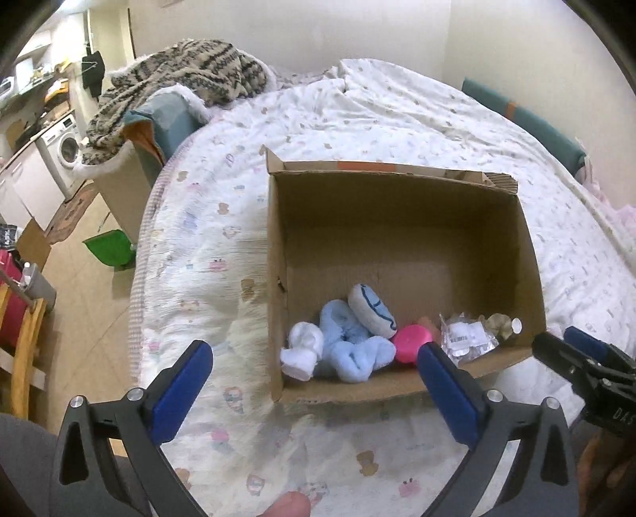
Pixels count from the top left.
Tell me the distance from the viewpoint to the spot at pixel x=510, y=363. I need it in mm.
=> 158 millimeters
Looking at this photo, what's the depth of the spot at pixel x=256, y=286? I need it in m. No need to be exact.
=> 0.29 meters
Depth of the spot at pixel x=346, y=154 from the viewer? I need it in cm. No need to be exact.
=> 51 centimeters
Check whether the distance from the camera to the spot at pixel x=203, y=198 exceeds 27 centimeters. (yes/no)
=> yes
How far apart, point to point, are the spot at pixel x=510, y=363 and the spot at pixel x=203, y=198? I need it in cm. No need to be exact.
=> 45 centimeters
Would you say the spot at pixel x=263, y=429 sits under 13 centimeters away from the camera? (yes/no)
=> no
